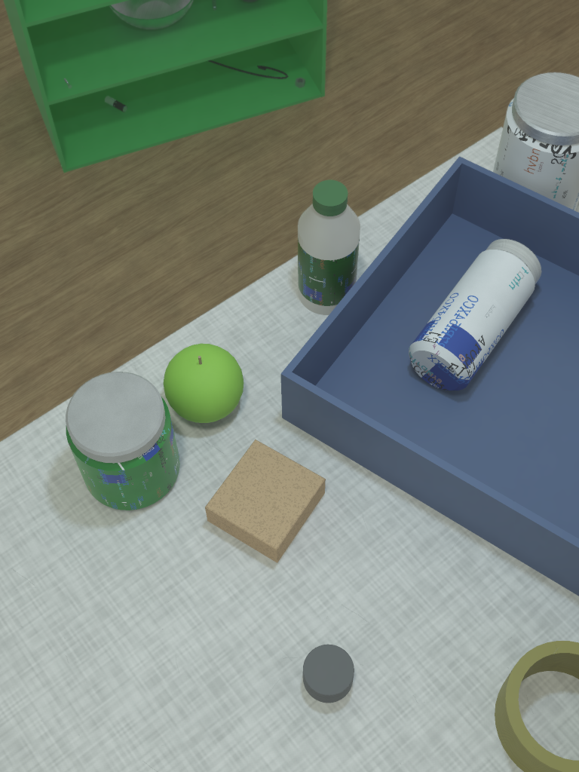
Can you tell me whether the jar near (475, 315) or the cylinder near (328, 673) is closer to the camera?
=> the cylinder
If you measured straight from the cylinder near (328, 673) to the bottle near (327, 248) with a ruler, what would you get?
=> 358mm
Is it pixel (264, 405) or pixel (571, 65) that's closer to the camera?
=> pixel (264, 405)
Which is at less depth: the bottle near (327, 248) or pixel (578, 654)?
=> pixel (578, 654)
Check whether the distance from the camera to pixel (510, 97) is below 1000mm. (yes/no)
=> no
Guess how far pixel (16, 684) is from the lens.
=> 778mm
